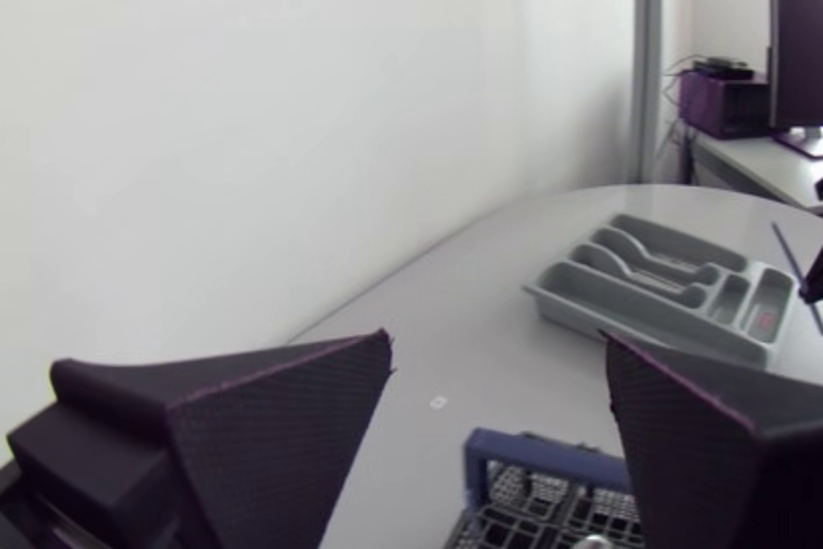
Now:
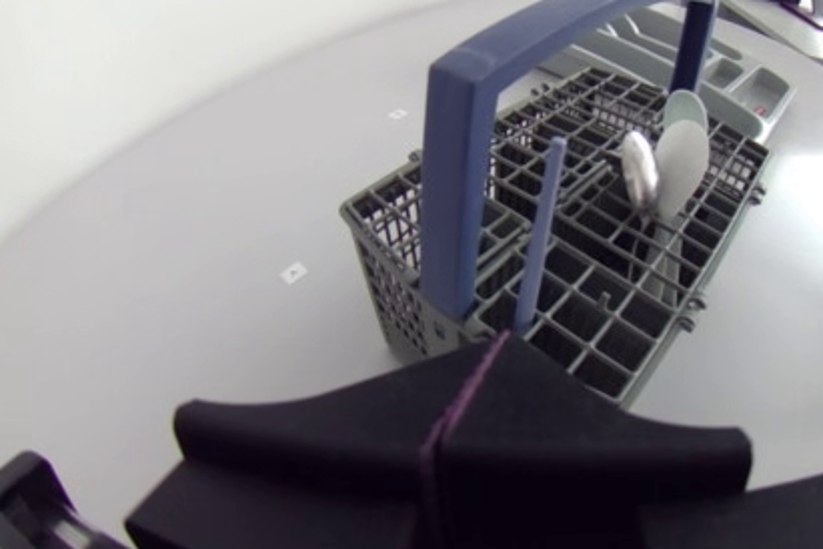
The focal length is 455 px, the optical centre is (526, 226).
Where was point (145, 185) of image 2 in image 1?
hidden
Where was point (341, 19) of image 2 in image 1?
[363, 271]
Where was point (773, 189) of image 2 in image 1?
hidden
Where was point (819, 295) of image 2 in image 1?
hidden
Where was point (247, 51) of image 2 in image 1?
[280, 317]
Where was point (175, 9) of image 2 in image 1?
[204, 290]
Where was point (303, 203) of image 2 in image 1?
[376, 508]
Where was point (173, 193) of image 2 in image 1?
hidden
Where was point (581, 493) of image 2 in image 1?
on the gripper
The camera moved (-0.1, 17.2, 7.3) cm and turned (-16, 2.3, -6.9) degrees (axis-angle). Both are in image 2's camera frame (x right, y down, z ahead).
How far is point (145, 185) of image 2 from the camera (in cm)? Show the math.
Match in image 1: hidden, so can't triangulate
Depth by eye ≈ 36.3 cm
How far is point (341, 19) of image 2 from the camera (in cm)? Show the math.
Match in image 1: (363, 271)
Lens distortion: too large to triangulate
Depth by eye ≈ 63.4 cm
